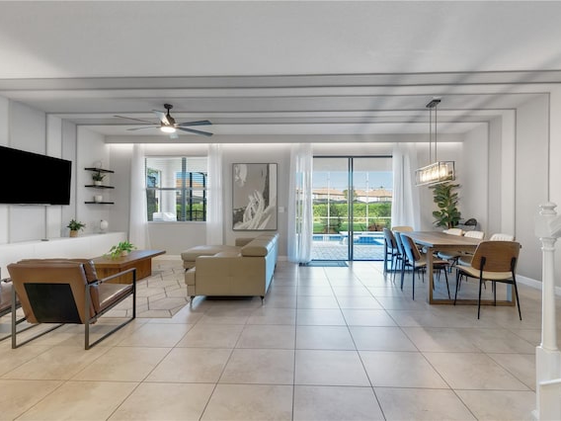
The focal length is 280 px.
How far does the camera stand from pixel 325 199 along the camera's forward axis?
6.86 meters

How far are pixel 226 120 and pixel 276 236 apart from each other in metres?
2.46

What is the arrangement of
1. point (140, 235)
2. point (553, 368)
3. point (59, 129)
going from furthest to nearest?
point (140, 235) → point (59, 129) → point (553, 368)

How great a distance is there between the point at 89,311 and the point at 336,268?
14.5ft

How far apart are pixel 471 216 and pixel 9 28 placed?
25.2 feet

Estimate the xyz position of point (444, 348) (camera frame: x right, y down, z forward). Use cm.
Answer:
(145, 121, 239)

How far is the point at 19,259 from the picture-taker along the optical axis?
171 inches

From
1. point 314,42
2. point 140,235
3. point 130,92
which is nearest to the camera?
point 314,42

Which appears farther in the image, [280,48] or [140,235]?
[140,235]

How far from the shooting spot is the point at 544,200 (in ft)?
13.3

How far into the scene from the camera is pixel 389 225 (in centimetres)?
671

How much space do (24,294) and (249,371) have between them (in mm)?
1992

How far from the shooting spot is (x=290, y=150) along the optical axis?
663 centimetres

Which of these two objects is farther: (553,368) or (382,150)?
(382,150)

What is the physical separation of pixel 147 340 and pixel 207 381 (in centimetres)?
97

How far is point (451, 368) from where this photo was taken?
6.84ft

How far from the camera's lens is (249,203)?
6.77 metres

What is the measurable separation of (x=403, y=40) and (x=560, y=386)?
303 centimetres

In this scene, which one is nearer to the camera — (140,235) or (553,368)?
(553,368)

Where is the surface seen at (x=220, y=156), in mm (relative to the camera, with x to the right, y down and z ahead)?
(-1414, -1287, 6705)

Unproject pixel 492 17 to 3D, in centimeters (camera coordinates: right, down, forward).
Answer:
(193, -176, 246)

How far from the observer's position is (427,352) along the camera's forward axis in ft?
7.64

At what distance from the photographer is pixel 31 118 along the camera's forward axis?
502cm
